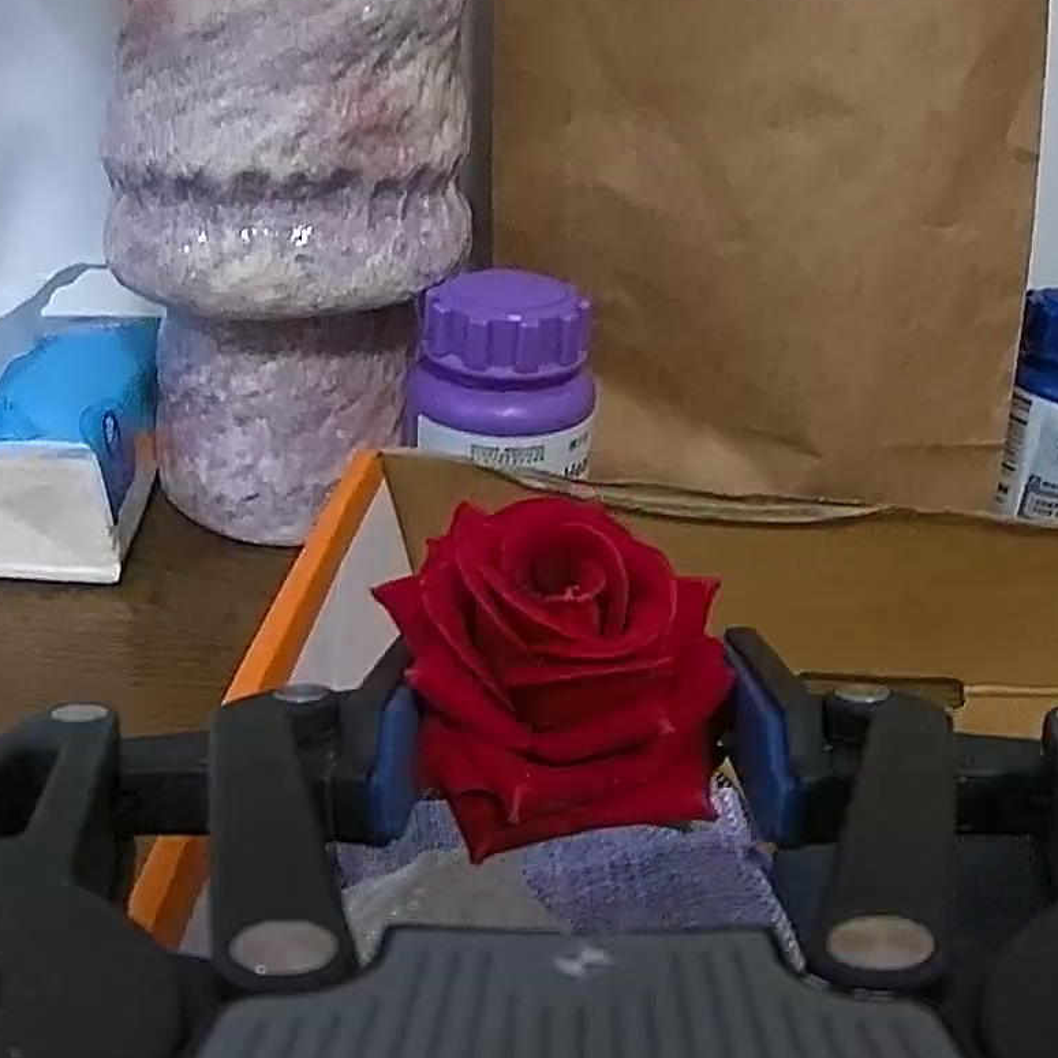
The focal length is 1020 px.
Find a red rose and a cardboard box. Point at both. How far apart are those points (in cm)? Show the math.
Red rose: pixel (560, 664), depth ≈ 12.1 cm
Cardboard box: pixel (867, 582), depth ≈ 29.2 cm
Difference across the image ≈ 8.9 cm
Depth difference = 29.2 − 12.1 = 17.1 cm
Total distance = √(difference across the image² + depth difference²) = √(8.9² + 17.1²) = 19.3 cm
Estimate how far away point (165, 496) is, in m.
0.38
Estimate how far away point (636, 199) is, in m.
0.35
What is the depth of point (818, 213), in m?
0.34
